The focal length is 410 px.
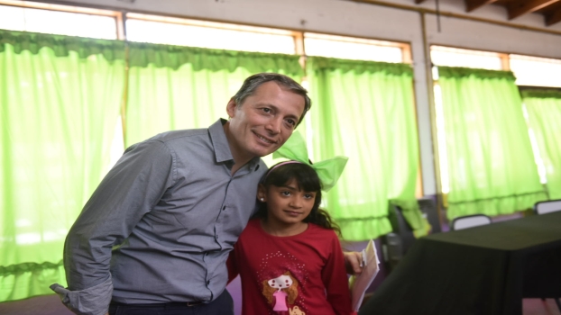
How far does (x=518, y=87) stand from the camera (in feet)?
14.5

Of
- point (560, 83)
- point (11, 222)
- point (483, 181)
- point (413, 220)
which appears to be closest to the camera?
point (11, 222)

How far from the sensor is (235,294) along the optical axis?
291 cm

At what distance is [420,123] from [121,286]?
3.32 metres

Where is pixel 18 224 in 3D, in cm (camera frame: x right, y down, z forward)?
(-149, 38, 233)

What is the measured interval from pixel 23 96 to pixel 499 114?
164 inches

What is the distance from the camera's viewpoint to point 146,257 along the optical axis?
1115mm

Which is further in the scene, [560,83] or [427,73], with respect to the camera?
[560,83]

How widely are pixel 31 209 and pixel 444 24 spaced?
12.7 ft

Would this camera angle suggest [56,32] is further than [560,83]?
No

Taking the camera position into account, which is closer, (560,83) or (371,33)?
(371,33)

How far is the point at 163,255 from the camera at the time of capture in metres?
1.13

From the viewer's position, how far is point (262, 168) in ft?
4.80

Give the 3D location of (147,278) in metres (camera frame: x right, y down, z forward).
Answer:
(-0.36, 0.33, 1.11)

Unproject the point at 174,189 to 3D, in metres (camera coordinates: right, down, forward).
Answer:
(-0.29, 0.09, 1.11)

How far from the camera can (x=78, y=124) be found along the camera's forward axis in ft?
8.17

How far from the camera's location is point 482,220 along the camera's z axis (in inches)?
121

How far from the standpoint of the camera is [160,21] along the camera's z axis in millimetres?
2859

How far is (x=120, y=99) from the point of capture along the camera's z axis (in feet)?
8.53

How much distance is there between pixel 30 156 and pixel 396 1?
10.6 feet

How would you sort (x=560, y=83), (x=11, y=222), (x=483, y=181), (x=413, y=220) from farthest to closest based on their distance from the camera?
(x=560, y=83) → (x=483, y=181) → (x=413, y=220) → (x=11, y=222)

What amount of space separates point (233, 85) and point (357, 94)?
1117 mm

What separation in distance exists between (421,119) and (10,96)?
128 inches
